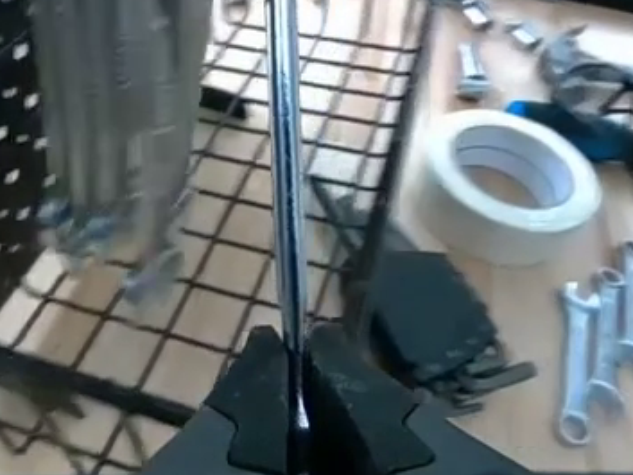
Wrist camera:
**I want the one farther from the camera, the white tape roll located at (508,172) or pixel (354,49).**
pixel (354,49)

**What distance separates the silver wrench located at (284,181) from the camera, in centimeters? No need to be exact. Number only.**
9

**Is pixel (126,472) less than 30 centimetres away from where the picture was taken? Write 1 for yes and 0 for no.**
1

**Let me know the depth of pixel (578,113). (Unit: centimeters) No need to be exact. Number only.**
47

**Of the two, pixel (465,20) and pixel (259,432), which is closest to the camera?**
pixel (259,432)

**If you measured straight from the silver wrench located at (284,181) to the white tape roll located at (508,172) with a ruler, what would you get, in centimeters? No need to be exact. Number only.**
39

**Which of pixel (382,142) and pixel (336,6) is the camera farther from?**
pixel (336,6)

**Taking depth into account, what's the distance between pixel (382,142) and pixel (259,432), in centimeters? No need to be exact. Number only.**
40

